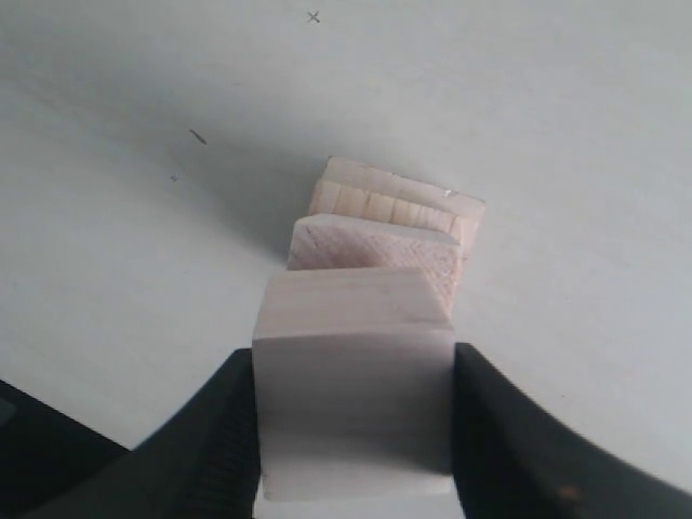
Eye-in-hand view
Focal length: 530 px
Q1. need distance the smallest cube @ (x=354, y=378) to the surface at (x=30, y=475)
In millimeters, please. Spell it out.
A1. Three hundred ninety-three millimetres.

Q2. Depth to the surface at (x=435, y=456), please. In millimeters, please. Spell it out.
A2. One hundred twelve millimetres.

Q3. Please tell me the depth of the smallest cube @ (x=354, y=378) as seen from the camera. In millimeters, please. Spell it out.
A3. One hundred eight millimetres.

